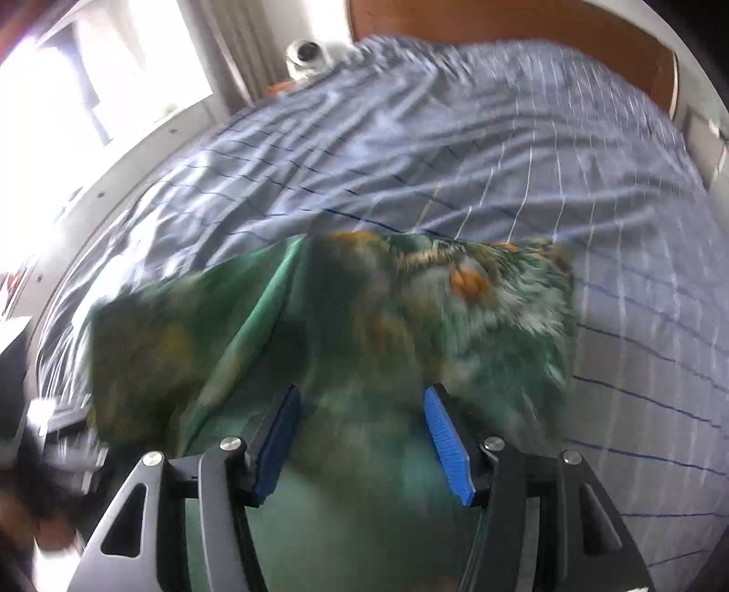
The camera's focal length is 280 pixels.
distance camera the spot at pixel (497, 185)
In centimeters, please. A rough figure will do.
26 cm.

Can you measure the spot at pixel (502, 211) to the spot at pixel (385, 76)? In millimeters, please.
659 mm.

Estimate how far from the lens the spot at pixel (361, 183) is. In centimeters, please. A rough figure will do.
28 cm.

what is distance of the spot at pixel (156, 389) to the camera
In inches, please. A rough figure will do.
5 in.

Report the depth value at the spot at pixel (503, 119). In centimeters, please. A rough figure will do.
37 cm.

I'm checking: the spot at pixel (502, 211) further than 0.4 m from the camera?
No.

